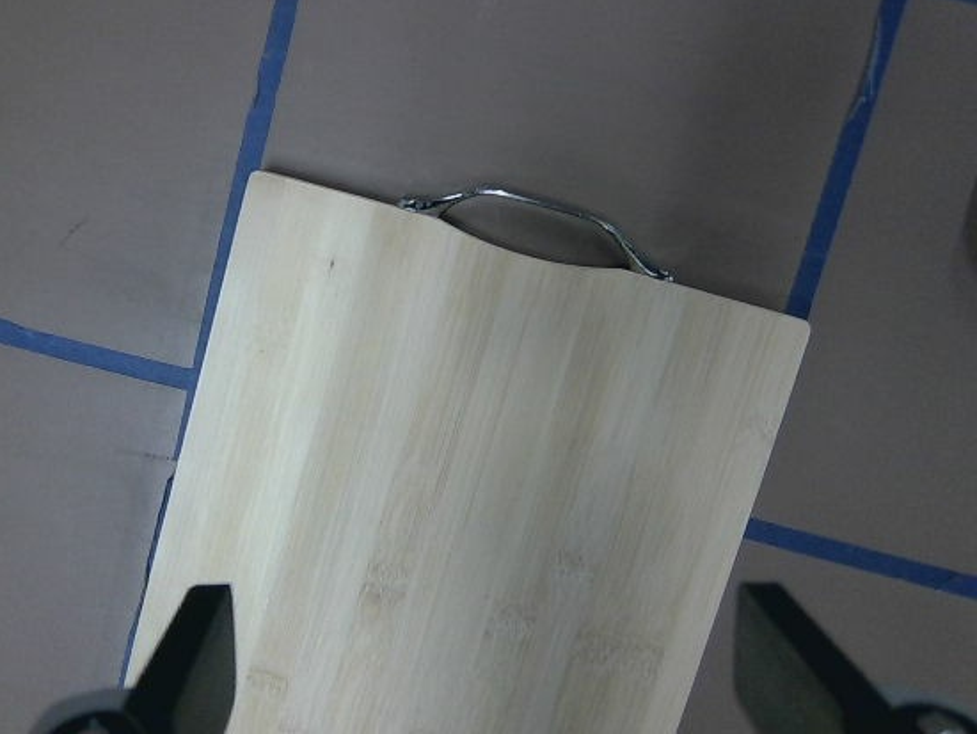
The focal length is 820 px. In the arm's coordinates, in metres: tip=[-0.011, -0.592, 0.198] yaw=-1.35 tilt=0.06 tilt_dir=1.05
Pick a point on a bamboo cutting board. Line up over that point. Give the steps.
Bamboo cutting board: at (473, 462)
Where the gripper would land: (467, 416)
Error right in the image ≈ 0.002 m
Error up in the image ≈ -0.020 m
Image right, in the arm's axes = (cos(yaw), sin(yaw)) = (cos(-1.35), sin(-1.35)) = (0.219, -0.976)
Image up, in the arm's axes = (-sin(yaw), cos(yaw)) = (0.976, 0.219)
Move = error right × image right + error up × image up = 0.002 × (0.219, -0.976) + (-0.020) × (0.976, 0.219) = (-0.019, -0.006) m
Target = tip + move = (-0.011, -0.592) + (-0.019, -0.006) = (-0.030, -0.598) m
Distance to move = √((-0.019)² + (-0.006)²) = 0.01992 m
Lined up before moving (within 0.02 m)? 0.01992 < 0.02, so yes
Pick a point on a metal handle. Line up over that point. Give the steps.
Metal handle: at (640, 263)
Where the gripper would land: (467, 416)
Error right in the image ≈ 0.073 m
Error up in the image ≈ 0.062 m
Image right, in the arm's axes = (cos(yaw), sin(yaw)) = (cos(-1.35), sin(-1.35)) = (0.219, -0.976)
Image up, in the arm's axes = (-sin(yaw), cos(yaw)) = (0.976, 0.219)
Move = error right × image right + error up × image up = 0.073 × (0.219, -0.976) + 0.062 × (0.976, 0.219) = (0.076, -0.058) m
Target = tip + move = (-0.011, -0.592) + (0.076, -0.058) = (0.065, -0.650) m
Distance to move = √(0.076² + (-0.058)²) = 0.096 m
Lined up before moving (within 0.02 m)? 0.096 ≥ 0.02, so no
